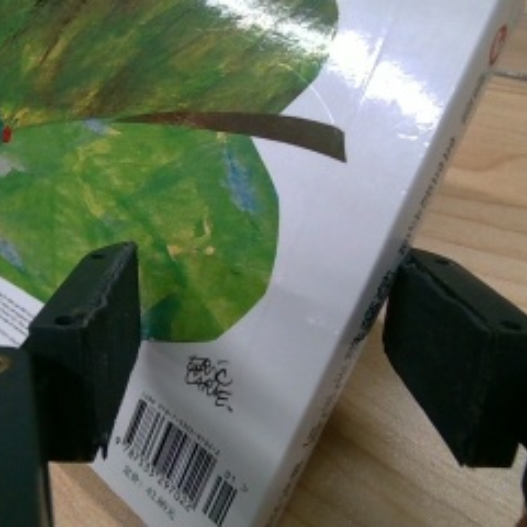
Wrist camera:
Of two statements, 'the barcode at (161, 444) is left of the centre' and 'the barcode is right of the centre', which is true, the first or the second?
the first

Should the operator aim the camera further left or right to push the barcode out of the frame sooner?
right

